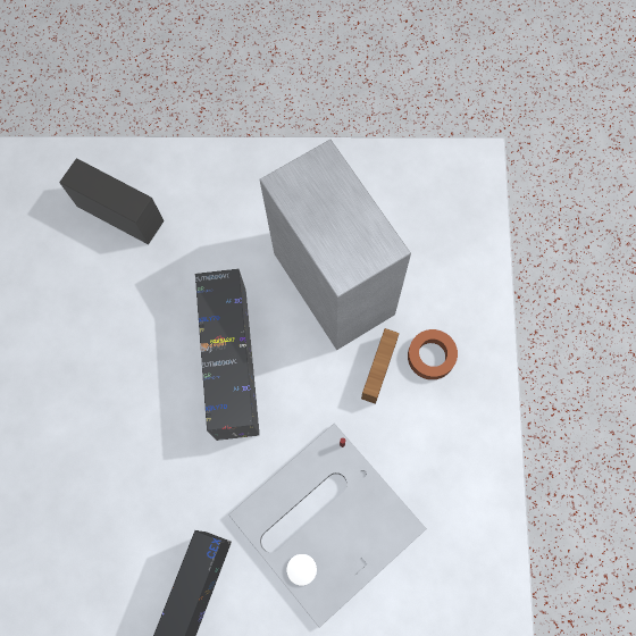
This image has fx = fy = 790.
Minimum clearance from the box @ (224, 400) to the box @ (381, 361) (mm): 118
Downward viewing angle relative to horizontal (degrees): 74
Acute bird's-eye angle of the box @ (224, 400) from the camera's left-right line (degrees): 83
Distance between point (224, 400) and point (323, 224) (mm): 218
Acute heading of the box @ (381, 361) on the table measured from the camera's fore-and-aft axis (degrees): 23
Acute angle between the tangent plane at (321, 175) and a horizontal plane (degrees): 0
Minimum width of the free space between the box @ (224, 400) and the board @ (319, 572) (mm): 46
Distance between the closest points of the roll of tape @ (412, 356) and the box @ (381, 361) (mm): 16
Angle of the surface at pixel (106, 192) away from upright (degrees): 90
